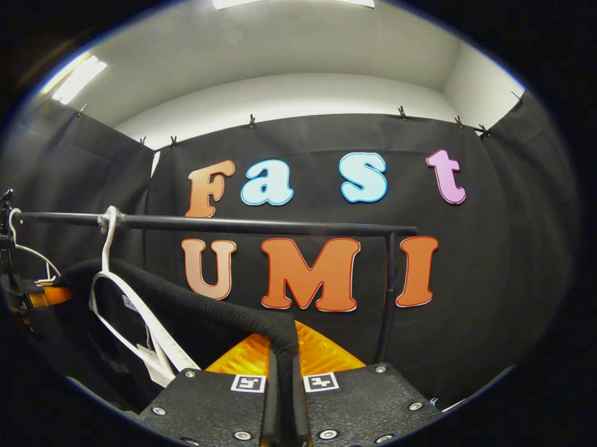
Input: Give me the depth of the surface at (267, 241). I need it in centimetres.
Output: Approx. 79.9 centimetres
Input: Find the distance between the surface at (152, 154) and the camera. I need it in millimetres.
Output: Approx. 1053 millimetres
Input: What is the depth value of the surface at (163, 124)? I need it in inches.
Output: Approx. 58.8 inches
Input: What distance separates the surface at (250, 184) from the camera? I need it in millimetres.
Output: Approx. 887 millimetres
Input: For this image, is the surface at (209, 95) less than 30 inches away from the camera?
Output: No
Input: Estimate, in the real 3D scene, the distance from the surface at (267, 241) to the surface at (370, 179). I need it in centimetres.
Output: Approx. 52.7 centimetres
